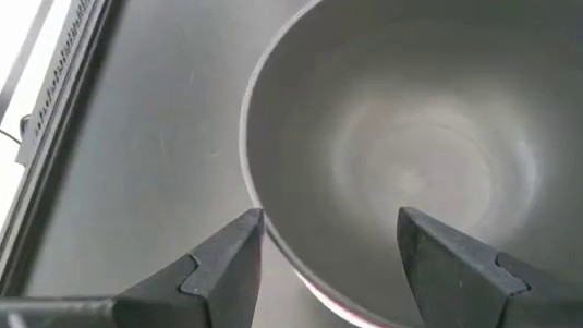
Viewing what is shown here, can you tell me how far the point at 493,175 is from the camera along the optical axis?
0.578 ft

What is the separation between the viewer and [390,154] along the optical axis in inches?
7.53

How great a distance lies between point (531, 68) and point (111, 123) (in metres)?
0.388

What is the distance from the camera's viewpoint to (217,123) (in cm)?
37.5

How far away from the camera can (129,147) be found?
1.245ft

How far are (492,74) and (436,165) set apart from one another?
53mm

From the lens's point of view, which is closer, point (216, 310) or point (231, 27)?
point (216, 310)

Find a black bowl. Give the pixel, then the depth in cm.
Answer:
(427, 152), 18.9 cm

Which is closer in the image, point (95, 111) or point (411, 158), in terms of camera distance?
point (411, 158)

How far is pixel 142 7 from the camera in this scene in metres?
0.447

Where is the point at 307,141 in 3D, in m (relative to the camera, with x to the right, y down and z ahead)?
(0.008, -0.012, 0.178)

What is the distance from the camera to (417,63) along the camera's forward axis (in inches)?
7.25

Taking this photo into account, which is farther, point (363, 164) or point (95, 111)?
point (95, 111)

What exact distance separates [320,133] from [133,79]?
12.25 inches

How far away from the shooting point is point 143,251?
1.110 ft

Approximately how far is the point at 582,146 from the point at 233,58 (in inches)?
13.21

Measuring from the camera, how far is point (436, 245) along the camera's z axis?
81 millimetres

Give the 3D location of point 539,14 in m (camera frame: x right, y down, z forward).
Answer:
(0.105, -0.063, 0.145)
